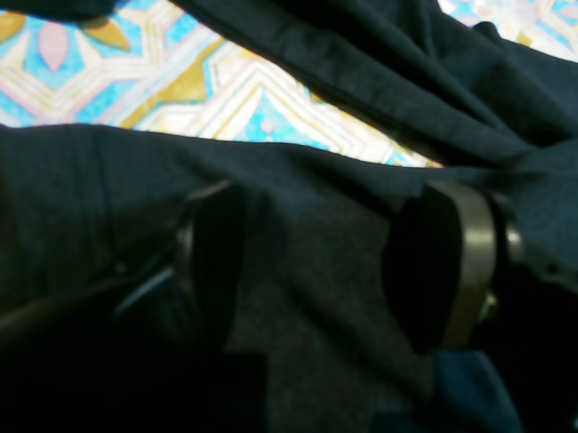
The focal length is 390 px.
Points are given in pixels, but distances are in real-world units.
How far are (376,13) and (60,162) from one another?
0.110 metres

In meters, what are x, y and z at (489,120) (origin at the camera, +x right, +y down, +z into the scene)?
(0.069, -0.033, 0.128)

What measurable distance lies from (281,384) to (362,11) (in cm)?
12.3

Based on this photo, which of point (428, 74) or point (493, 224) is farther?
point (428, 74)

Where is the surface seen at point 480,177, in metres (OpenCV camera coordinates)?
(0.063, -0.013, 0.123)

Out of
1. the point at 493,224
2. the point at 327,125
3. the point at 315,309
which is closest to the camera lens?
the point at 493,224

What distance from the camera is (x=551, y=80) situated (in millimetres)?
141

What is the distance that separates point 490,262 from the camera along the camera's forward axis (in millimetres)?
75

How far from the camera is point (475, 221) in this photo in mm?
77

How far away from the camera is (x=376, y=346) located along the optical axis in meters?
0.099

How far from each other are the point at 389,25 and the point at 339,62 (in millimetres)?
21

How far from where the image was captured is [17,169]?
0.109 m

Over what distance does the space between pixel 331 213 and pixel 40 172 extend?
75 mm

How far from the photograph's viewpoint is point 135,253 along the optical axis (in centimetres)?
8.0

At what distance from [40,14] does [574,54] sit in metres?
0.216

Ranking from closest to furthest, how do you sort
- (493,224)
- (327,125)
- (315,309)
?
(493,224) < (315,309) < (327,125)

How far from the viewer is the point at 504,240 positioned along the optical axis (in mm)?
74

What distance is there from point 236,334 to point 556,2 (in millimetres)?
213

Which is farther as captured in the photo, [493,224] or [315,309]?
[315,309]

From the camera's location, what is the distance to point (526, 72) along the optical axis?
0.427 feet

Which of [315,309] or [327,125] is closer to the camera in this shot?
[315,309]

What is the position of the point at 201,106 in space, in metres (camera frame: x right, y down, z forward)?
(-0.028, -0.036, 0.137)

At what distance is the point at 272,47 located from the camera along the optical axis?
14.4 centimetres
